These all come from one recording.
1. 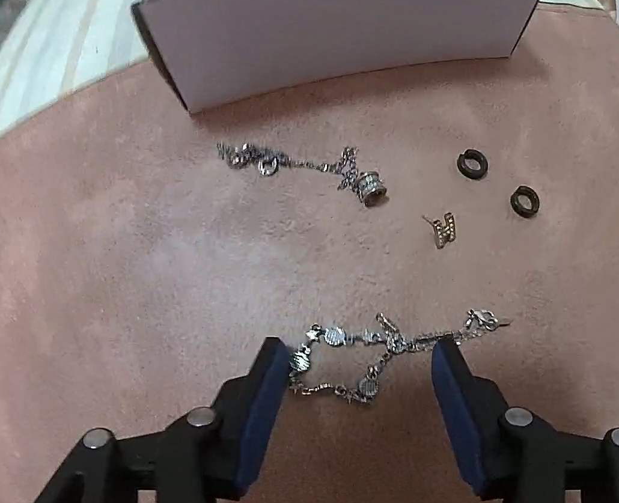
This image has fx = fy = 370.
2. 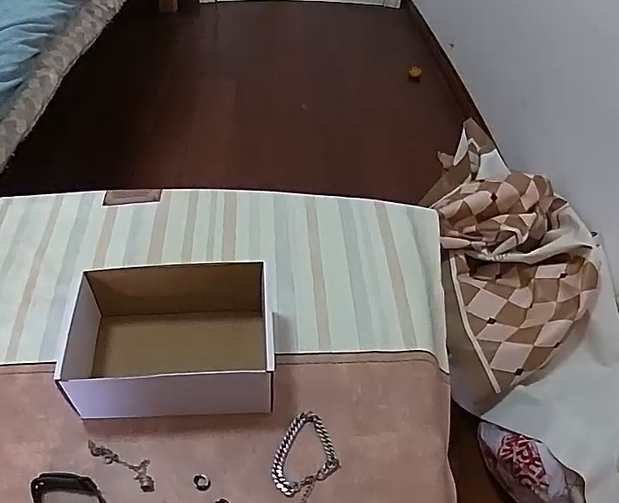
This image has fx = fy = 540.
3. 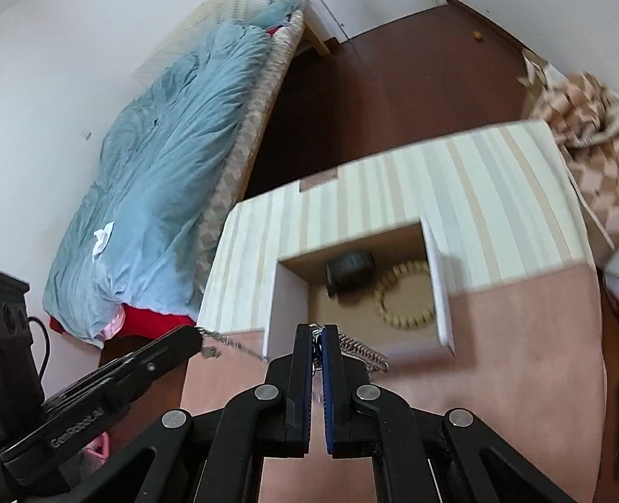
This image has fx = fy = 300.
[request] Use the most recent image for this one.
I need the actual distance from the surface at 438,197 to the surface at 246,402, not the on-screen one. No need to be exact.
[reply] 14 in
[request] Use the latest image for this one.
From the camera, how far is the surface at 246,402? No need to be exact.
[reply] 3 in
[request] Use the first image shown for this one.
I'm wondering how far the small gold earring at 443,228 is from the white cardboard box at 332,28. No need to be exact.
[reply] 4 in
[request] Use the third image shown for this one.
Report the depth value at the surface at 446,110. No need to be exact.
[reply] 40 in
